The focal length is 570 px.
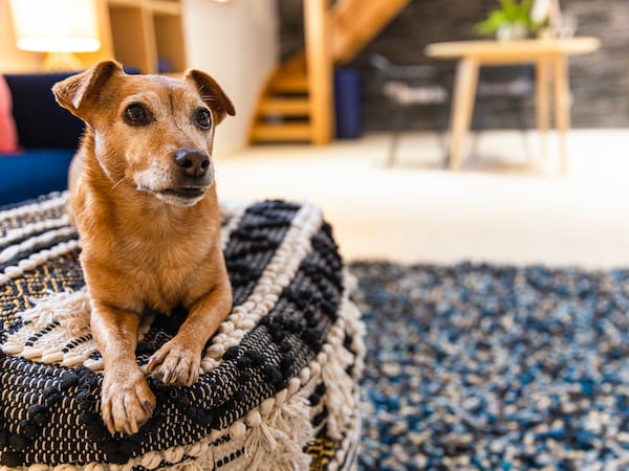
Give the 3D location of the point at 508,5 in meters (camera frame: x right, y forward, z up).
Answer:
(1.46, 4.24, 1.73)

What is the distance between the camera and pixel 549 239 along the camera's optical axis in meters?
2.47

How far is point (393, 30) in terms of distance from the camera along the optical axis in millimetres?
6344

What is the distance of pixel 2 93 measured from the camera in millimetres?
1634

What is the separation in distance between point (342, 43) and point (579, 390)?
510 cm

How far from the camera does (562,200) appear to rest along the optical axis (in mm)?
3149

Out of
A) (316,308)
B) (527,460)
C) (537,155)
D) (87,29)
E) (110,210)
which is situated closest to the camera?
(110,210)

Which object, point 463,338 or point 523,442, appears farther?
point 463,338

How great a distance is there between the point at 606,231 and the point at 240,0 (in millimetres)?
4133

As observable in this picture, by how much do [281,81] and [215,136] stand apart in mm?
5648

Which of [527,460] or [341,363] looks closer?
[341,363]

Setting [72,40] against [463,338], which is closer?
[463,338]

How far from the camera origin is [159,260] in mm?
795

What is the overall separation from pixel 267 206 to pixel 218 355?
21.9 inches

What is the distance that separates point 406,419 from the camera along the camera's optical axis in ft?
4.39

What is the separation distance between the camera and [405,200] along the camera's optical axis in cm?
326

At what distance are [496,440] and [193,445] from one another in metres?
0.84

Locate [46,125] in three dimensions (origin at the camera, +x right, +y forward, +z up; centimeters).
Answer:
(-79, 169, 33)

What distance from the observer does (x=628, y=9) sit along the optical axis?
5837mm

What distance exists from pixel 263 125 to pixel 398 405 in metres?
4.80

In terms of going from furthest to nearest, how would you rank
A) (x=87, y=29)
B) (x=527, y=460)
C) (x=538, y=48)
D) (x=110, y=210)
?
(x=538, y=48) > (x=87, y=29) > (x=527, y=460) > (x=110, y=210)

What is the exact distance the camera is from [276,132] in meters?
5.71

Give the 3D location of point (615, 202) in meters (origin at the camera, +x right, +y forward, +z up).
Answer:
(1.64, 3.06, 0.18)
